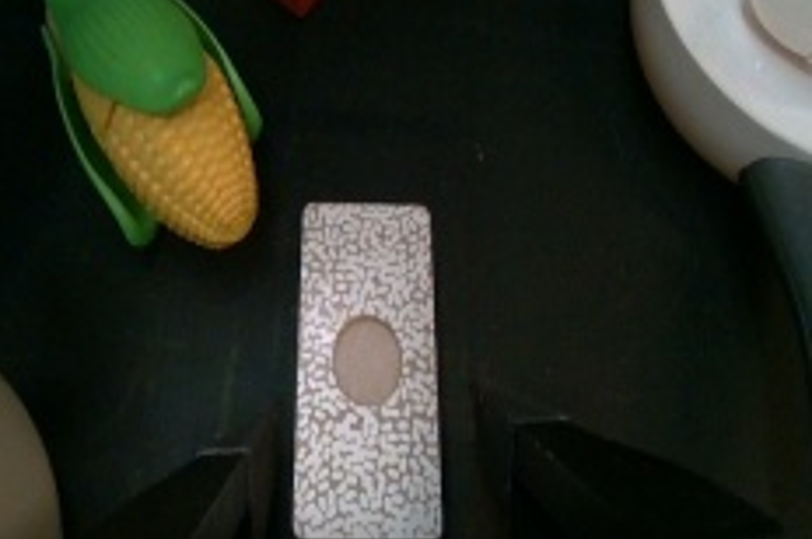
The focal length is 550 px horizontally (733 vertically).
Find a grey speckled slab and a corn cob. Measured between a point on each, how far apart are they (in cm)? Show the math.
Grey speckled slab: at (369, 355), depth ≈ 14.4 cm
Corn cob: at (162, 110), depth ≈ 14.2 cm
Difference across the image ≈ 7.2 cm
Depth difference = 14.4 - 14.2 = 0.2 cm
Distance = √(difference across the image² + depth difference²) = √(7.2² + 0.2²) = 7.2 cm
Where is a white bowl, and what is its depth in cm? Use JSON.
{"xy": [740, 22], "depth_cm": 20.7}
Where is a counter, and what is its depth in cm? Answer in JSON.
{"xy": [582, 267], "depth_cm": 17.9}
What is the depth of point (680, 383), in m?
0.168
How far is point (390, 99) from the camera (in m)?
0.195
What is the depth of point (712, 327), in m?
0.174
